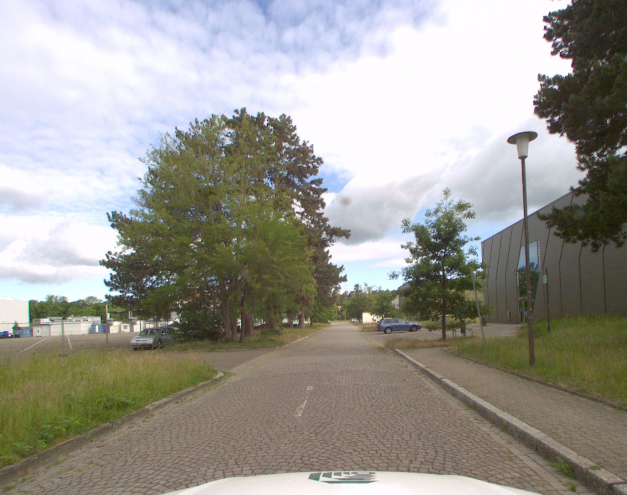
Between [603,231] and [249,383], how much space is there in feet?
37.3

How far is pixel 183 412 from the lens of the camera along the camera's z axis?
7213 mm

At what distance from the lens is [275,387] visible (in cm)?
927

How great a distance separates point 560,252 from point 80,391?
34.1 m

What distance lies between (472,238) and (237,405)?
54.8ft

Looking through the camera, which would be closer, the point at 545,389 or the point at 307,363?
the point at 545,389

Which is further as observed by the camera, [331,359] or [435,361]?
[331,359]

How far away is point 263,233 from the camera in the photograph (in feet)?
80.3

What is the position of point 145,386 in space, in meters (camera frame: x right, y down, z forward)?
(-3.61, 2.96, 8.67)

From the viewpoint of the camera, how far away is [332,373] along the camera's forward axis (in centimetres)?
1121

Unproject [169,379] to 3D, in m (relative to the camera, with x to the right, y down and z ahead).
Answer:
(-3.48, 3.17, 9.78)

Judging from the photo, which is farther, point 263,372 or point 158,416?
point 263,372

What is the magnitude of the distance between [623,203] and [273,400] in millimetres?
10270

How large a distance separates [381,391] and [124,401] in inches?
196

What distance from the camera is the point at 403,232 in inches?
870

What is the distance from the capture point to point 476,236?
20.5 m

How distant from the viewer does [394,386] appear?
353 inches

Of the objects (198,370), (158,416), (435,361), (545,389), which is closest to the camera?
(545,389)

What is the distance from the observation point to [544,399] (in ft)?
20.2

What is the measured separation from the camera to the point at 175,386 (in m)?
9.56

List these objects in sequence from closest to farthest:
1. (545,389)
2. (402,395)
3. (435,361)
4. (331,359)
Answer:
1. (545,389)
2. (402,395)
3. (435,361)
4. (331,359)

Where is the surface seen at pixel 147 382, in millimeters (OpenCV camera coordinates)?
(-3755, 3022, 9145)

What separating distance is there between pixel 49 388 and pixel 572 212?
13626 millimetres
